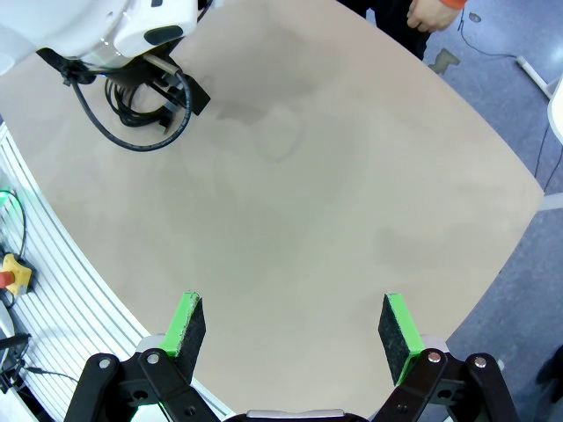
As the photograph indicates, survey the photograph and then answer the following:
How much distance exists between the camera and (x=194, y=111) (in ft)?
1.136

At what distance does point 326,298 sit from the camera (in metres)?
0.421

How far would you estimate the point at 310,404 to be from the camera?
411 millimetres

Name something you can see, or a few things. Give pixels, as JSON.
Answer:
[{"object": "coiled cable", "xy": [139, 105]}]

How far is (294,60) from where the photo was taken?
1.459 feet

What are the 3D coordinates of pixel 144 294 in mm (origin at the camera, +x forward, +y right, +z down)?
(437, -205, 113)

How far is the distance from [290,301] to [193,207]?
188 mm

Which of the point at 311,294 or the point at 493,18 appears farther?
the point at 493,18

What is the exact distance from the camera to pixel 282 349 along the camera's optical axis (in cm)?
42.0

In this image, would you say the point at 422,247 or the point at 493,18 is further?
the point at 493,18

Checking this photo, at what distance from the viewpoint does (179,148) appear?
44.8 cm

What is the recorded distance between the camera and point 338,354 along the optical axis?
16.32 inches

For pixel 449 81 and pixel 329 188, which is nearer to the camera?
pixel 329 188

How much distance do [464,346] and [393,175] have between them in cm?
126.9

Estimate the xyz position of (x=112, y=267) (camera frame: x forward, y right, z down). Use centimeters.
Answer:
(44.4, -26.5, 7.6)

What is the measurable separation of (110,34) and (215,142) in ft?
0.847

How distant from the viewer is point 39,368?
1.956 feet

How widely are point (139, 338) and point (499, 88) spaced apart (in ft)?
6.097
